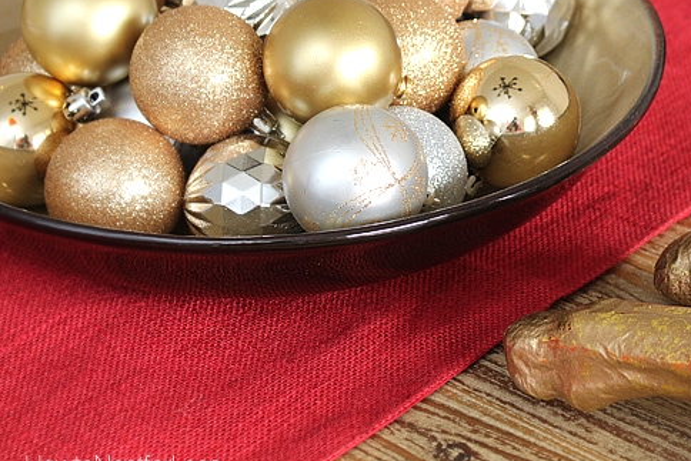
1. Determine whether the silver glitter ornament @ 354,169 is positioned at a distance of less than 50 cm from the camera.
no
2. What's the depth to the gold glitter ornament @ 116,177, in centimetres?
75.4 cm
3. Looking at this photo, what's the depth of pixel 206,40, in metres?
0.774 m
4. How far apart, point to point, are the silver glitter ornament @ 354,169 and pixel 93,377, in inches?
6.1 in
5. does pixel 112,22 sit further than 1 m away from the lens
no
